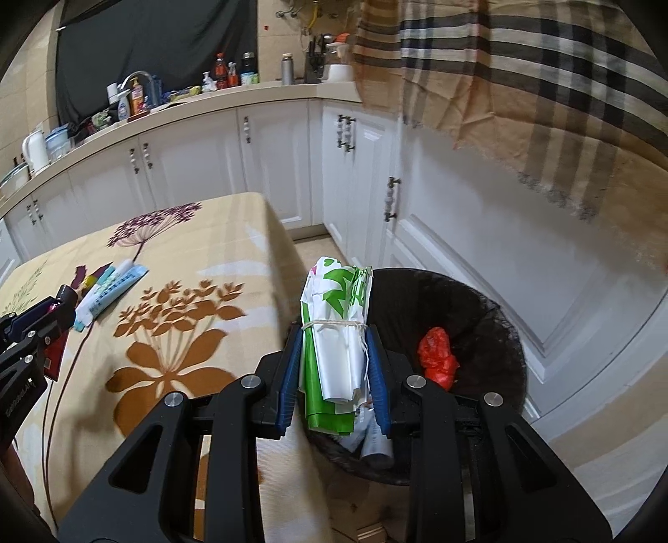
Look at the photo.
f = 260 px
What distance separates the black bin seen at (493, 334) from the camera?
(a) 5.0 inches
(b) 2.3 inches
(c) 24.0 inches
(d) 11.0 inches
d
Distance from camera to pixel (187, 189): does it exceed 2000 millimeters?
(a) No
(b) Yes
a
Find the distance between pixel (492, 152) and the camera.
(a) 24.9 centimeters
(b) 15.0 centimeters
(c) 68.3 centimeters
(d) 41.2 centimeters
a
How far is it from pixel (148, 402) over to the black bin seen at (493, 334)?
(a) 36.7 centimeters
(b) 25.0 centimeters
a
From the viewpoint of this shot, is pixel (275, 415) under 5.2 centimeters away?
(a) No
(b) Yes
a
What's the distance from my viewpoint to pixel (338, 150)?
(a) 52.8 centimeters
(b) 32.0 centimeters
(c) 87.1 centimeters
c
